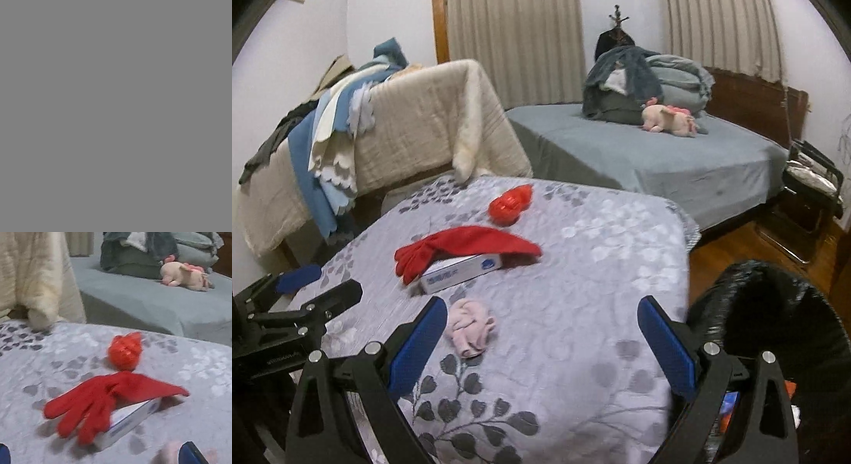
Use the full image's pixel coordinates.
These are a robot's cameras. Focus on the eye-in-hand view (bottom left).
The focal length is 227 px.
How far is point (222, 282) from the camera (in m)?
1.574
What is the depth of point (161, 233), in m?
1.196
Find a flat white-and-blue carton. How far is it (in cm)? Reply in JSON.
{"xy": [131, 420], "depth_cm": 25.1}
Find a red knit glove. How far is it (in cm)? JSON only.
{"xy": [106, 398], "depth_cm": 22.9}
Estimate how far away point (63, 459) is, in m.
0.228
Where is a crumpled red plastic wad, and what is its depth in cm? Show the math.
Pixel: (125, 352)
Edges: (107, 351), (142, 351)
Size in the image = 142 − 107 = 35 px
Physical size ≈ 5.6 cm
Depth = focal length × physical size / size in the image = 227 × 5.6 / 35 = 36.3 cm
